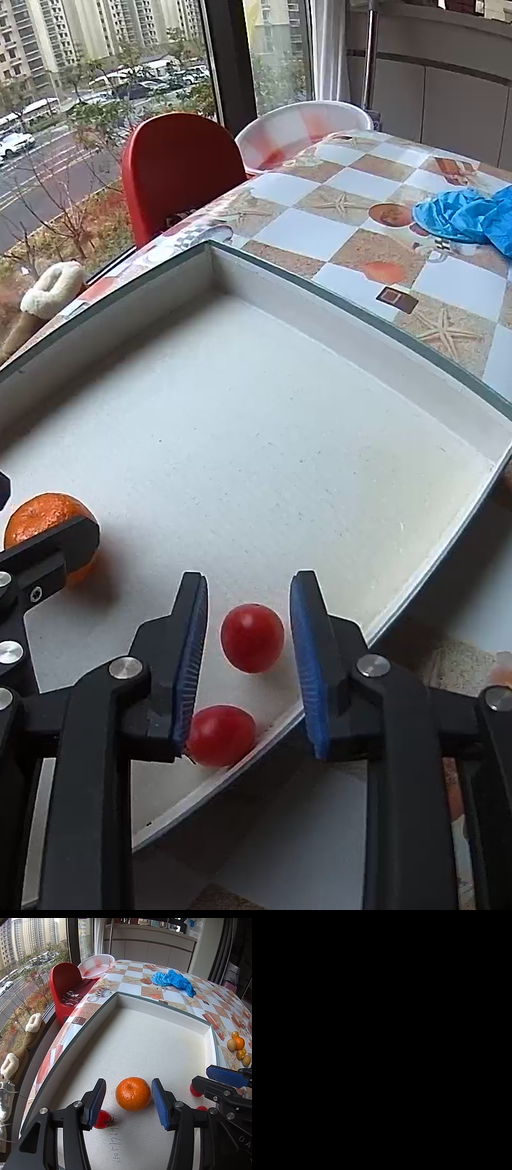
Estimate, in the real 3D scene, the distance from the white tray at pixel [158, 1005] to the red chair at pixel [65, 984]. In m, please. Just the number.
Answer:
0.783
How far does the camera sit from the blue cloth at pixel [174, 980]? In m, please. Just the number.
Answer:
0.341
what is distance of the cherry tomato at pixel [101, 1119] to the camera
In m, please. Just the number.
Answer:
0.102
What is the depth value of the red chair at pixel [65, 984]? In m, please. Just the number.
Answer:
0.706
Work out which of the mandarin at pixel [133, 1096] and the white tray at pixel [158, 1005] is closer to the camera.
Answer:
mandarin
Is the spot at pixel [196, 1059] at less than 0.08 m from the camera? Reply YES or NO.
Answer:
NO.
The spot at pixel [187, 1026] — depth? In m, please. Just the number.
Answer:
0.222
